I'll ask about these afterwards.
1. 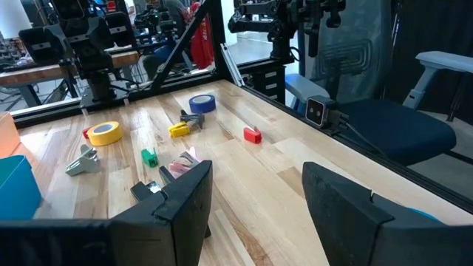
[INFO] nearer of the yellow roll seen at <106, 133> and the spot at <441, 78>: The yellow roll seen at <106, 133>.
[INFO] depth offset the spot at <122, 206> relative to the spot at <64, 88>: -78 in.
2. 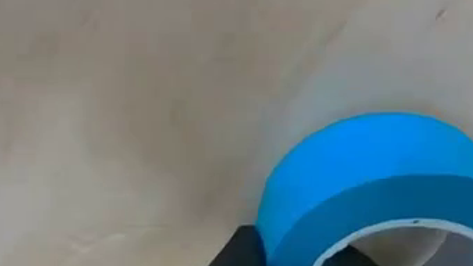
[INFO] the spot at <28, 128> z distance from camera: 4 in.
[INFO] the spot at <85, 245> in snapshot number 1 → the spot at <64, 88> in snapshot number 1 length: 113 in.
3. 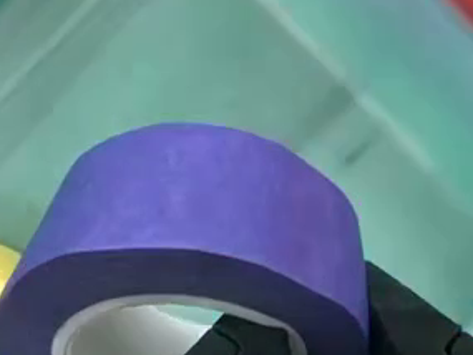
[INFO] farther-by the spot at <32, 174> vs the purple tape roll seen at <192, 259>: 4 in.
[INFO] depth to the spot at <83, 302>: 3 in.
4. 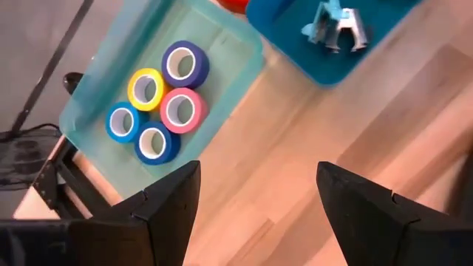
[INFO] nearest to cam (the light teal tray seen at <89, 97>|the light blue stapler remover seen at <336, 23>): The light blue stapler remover.
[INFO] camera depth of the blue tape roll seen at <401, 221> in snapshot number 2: 3 in.
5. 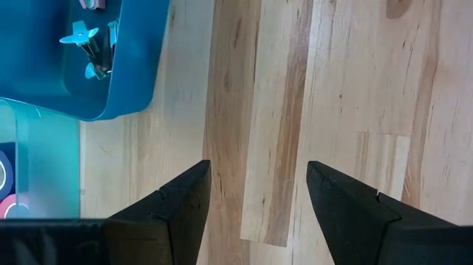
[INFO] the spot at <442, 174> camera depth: 7 in.
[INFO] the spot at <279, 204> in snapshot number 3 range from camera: 3 in.
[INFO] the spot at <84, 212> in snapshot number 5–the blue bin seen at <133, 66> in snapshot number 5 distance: 7 in.
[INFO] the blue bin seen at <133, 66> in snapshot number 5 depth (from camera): 8 in.
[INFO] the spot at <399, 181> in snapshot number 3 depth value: 6 in.
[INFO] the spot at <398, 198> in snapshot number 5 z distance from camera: 8 in.
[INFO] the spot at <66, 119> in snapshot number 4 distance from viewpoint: 13 in.
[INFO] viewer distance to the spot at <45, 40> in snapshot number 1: 18 in.
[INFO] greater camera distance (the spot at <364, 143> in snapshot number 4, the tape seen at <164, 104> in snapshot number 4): The tape seen at <164, 104> in snapshot number 4.
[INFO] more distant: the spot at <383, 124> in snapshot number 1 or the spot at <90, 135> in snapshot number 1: The spot at <383, 124> in snapshot number 1.
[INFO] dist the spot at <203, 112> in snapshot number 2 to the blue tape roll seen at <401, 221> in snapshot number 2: 2 in.
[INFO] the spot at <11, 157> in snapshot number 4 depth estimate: 50 in.
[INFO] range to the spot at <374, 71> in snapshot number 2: 4 in.
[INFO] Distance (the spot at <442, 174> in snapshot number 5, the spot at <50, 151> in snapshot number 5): 14 in.
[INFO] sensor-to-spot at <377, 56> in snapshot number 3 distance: 6 in.
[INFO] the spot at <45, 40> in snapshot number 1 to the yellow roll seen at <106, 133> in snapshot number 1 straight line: 8 in.
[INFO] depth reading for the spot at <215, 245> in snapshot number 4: 13 in.
